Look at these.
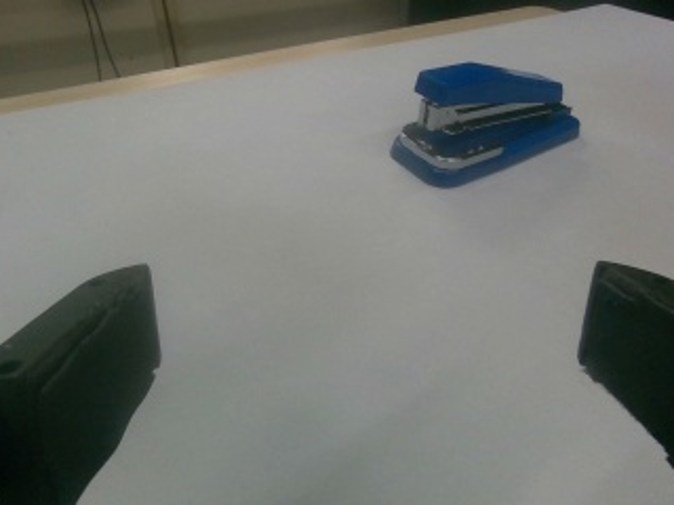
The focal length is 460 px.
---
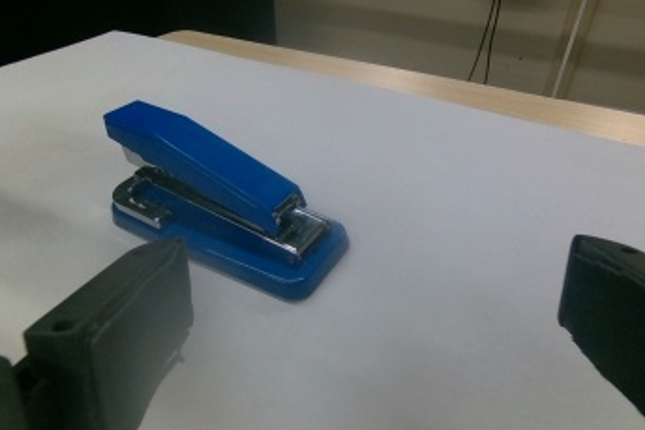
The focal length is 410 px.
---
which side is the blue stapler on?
left
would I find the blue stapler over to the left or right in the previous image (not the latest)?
right
